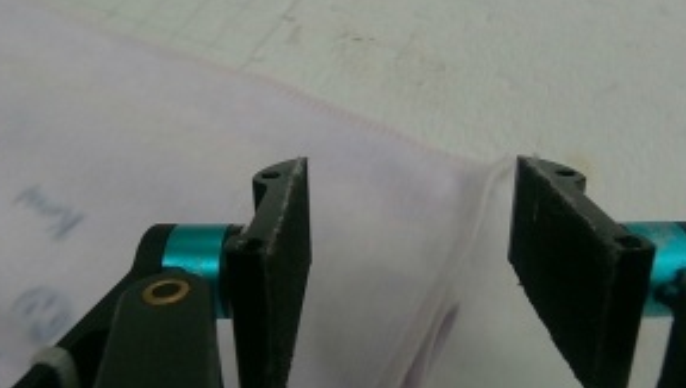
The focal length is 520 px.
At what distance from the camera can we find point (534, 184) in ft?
0.307

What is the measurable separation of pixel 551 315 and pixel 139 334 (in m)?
0.065

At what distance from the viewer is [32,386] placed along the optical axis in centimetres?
6.3

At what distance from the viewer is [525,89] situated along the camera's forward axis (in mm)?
173

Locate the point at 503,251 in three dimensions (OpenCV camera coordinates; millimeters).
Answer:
(46, 16, 146)

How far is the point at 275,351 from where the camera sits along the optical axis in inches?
3.00

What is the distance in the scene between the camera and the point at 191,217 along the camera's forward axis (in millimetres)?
169

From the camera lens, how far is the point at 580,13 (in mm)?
187

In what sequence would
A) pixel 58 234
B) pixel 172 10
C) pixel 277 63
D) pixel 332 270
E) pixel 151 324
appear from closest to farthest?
1. pixel 151 324
2. pixel 332 270
3. pixel 58 234
4. pixel 277 63
5. pixel 172 10

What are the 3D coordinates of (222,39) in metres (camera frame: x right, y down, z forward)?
(-0.049, -0.063, 0.210)

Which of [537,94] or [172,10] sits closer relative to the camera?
[537,94]

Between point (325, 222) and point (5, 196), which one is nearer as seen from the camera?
point (325, 222)

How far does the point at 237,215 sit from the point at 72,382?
10.1cm

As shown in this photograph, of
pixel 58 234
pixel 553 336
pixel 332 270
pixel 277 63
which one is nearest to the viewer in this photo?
pixel 553 336

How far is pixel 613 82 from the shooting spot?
0.169m

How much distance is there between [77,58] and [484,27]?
168mm

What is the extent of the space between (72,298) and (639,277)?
15.5cm

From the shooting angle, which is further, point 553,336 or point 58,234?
point 58,234

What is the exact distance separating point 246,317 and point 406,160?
0.102 meters

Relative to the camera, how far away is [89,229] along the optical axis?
0.568ft

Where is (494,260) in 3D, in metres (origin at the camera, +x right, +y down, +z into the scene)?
(0.043, 0.019, 0.145)

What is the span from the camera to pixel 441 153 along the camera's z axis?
16.5 cm
